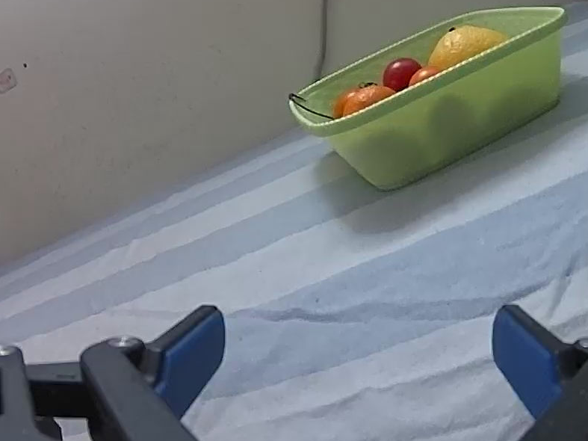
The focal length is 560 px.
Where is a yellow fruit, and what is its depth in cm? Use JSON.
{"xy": [458, 45], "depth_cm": 31.4}
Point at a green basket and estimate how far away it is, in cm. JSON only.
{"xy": [433, 122], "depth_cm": 29.7}
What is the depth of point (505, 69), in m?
0.295
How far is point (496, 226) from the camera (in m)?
0.240
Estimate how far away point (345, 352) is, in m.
0.212
